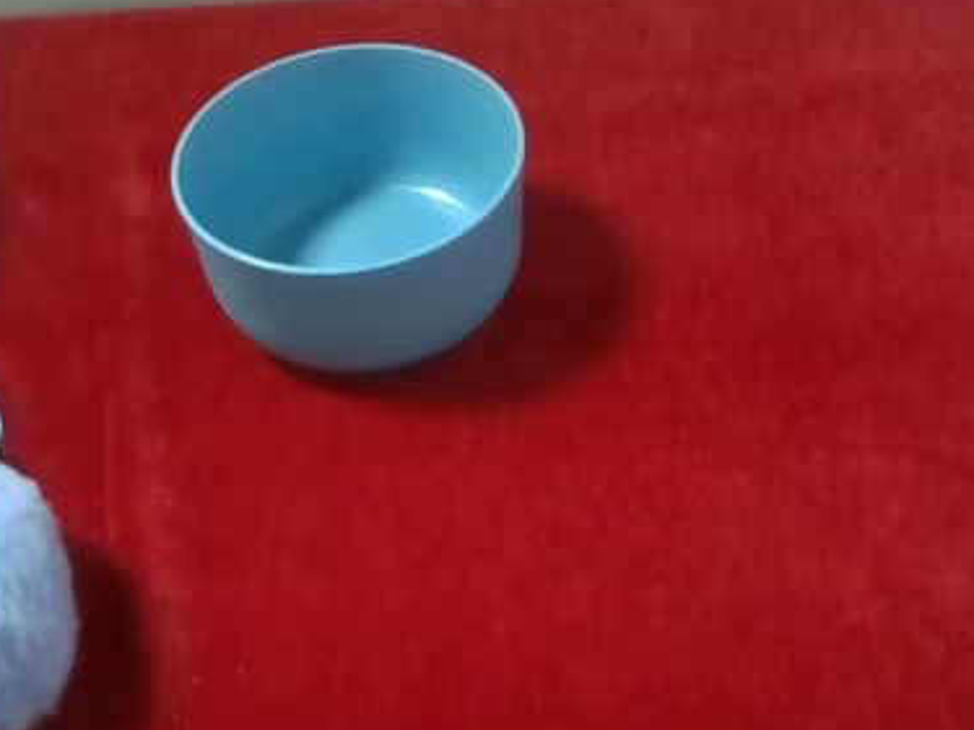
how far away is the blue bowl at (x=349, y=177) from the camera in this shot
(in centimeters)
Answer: Roughly 57.3 centimeters from the viewpoint.
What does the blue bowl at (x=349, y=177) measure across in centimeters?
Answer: Best guess: 10.9 centimeters.
